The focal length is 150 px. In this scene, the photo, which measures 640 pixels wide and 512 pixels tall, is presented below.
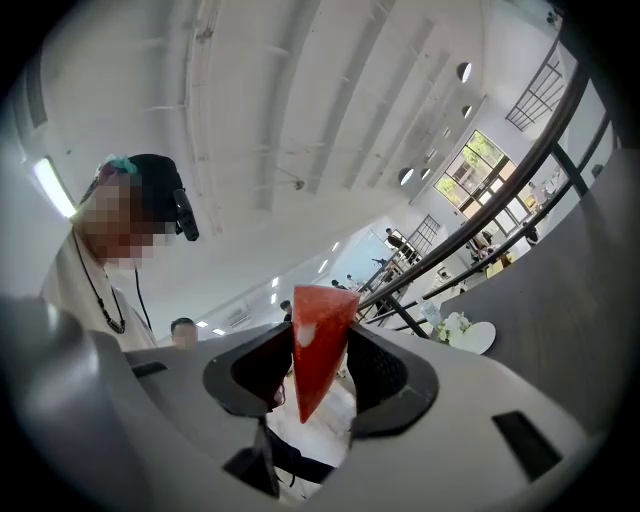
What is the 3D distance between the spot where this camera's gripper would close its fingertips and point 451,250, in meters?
0.922

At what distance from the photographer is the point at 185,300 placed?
1923 millimetres

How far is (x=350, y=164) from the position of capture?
3980 mm

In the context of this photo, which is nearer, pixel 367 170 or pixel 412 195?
pixel 367 170

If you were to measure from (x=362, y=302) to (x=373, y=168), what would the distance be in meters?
4.694

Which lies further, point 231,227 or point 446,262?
point 446,262

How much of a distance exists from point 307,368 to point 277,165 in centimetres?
311.3

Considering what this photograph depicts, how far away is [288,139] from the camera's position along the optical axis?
2.330m

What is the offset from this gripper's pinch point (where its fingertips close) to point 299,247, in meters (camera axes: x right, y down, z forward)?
(-0.409, -0.157, 3.070)

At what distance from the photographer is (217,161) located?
176.0 cm

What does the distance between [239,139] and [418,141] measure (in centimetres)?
606.9

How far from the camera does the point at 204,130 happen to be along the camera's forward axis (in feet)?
3.986

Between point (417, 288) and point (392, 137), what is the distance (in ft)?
14.457

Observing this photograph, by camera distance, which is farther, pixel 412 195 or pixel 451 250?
pixel 412 195

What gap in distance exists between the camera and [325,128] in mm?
2638

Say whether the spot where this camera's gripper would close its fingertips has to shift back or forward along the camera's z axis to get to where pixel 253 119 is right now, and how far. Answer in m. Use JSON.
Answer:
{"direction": "forward", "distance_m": 1.553}

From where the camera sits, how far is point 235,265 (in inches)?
99.09

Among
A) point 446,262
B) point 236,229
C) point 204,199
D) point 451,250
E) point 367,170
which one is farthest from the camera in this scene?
point 446,262

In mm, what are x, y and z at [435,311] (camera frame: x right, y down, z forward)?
(494, 251, 530)

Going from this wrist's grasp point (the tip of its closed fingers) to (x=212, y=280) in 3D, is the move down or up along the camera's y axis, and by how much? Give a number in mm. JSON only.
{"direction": "down", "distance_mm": 423}

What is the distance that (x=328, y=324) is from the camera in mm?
87

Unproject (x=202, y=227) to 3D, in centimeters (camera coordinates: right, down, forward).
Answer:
(-197.1, -42.1, 218.4)

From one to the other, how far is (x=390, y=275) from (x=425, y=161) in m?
4.697

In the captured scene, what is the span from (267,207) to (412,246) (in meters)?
4.679

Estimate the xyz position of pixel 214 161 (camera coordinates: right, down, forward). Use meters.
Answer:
(-1.473, -1.281, 1.701)

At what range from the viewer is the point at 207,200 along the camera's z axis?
1.938m

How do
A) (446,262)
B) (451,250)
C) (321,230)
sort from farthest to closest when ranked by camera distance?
(446,262), (321,230), (451,250)
